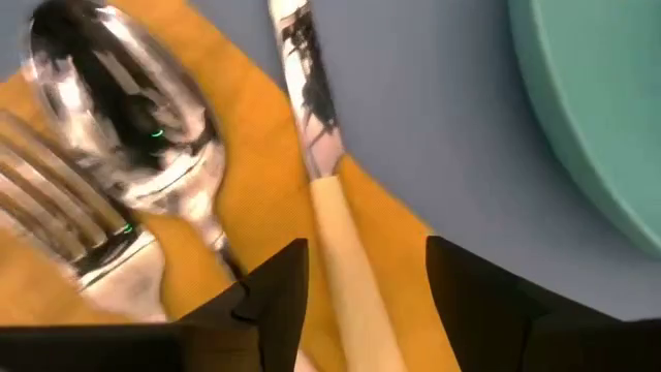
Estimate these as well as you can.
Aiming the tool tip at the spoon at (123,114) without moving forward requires 2.7 inches to the left and 1.7 inches up.
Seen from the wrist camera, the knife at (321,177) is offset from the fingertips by 0.6 inches to the left.
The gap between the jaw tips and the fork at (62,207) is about 3.4 inches.
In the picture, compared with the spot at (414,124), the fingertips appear lower.
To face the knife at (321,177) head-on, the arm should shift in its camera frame up.
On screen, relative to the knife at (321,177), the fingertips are lower.
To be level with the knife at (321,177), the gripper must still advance 0.4 inches.
